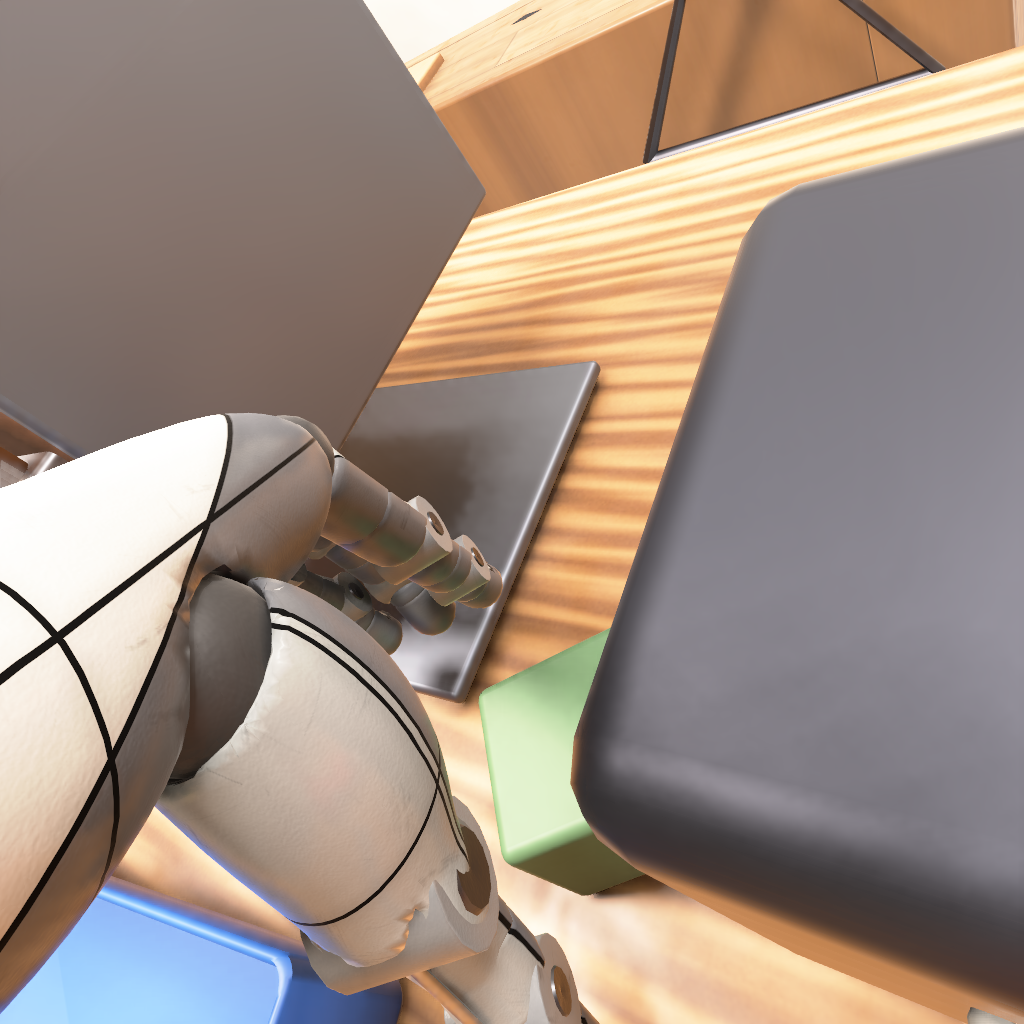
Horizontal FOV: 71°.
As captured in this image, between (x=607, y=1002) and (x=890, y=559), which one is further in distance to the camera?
(x=607, y=1002)

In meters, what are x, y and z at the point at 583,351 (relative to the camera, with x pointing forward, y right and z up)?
(0.385, 0.038, 0.086)

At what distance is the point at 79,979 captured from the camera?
31.5 centimetres

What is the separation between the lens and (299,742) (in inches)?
3.21

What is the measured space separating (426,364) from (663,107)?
36.81 inches

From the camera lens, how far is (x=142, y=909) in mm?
247

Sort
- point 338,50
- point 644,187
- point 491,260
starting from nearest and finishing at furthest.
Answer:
point 338,50 → point 644,187 → point 491,260

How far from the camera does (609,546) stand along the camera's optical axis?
0.983ft

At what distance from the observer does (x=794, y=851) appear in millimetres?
70

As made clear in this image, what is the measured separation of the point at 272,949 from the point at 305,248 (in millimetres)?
212

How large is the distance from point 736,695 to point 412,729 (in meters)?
0.042

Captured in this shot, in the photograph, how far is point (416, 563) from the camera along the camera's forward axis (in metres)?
0.179

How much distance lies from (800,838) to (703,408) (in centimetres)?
6.1

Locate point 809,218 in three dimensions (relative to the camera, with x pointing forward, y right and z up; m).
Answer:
(0.117, 0.049, 0.048)

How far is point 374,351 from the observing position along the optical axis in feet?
0.809

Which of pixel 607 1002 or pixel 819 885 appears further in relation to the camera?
pixel 607 1002

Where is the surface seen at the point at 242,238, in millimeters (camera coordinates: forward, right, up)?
(208, -78, 79)

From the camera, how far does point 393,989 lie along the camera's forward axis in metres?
0.233

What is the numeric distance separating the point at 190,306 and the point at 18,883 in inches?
6.83

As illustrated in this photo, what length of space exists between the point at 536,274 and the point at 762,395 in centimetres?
38.0

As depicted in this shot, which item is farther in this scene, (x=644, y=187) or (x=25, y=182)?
(x=644, y=187)

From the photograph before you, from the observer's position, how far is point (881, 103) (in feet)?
1.206

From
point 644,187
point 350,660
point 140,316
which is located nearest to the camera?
point 350,660
